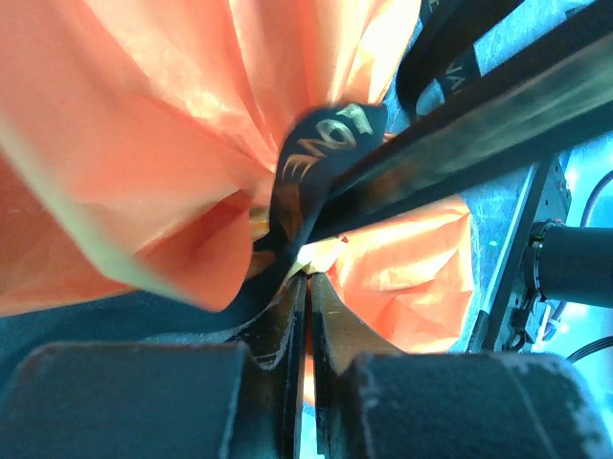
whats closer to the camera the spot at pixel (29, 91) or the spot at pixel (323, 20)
The spot at pixel (29, 91).
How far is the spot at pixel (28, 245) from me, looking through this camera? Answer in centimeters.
9.3 cm.
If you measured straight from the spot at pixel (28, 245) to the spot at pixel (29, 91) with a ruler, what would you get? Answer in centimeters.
4.4 cm.
